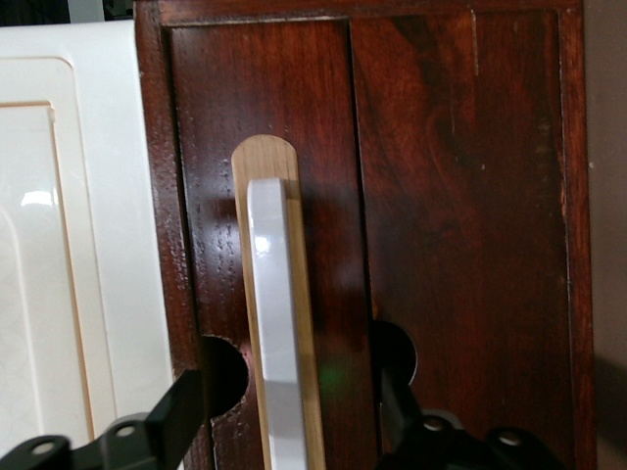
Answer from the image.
[request] From this vantage point, how far off is the spot at pixel (213, 438) in centimetres?
[reply] 18.3 cm.
[request] How long would a straight line from the spot at pixel (608, 326) to the spot at pixel (268, 127) be in centimetres?
[reply] 18.4 cm.
[request] Not the pixel distance, the real one: how far is the spot at pixel (591, 300) from the spot at pixel (135, 150) in centimetres?
[reply] 22.8 cm.
[request] Based on this photo, what's the distance between the spot at pixel (498, 324) and the spot at pixel (534, 215) in centimetres?
[reply] 5.5 cm.
[request] Camera distance of the spot at pixel (135, 150) in centimetres?
[reply] 17.0 cm.
